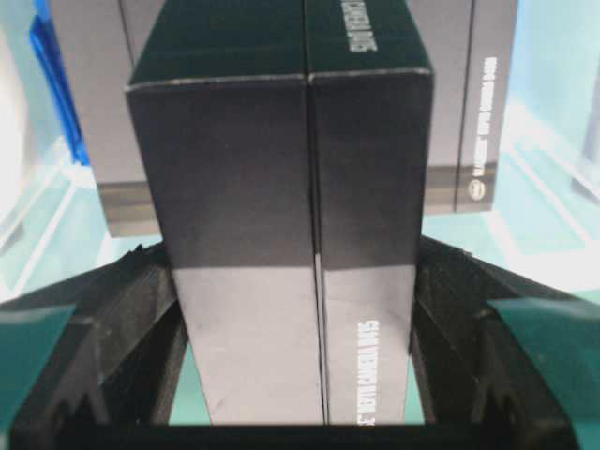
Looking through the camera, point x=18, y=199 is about 30.1 cm away.
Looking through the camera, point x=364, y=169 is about 11.4 cm away.
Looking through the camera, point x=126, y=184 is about 29.9 cm away.
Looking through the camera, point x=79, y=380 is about 9.5 cm away.
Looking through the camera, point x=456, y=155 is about 29.8 cm away.
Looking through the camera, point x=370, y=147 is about 11.1 cm away.
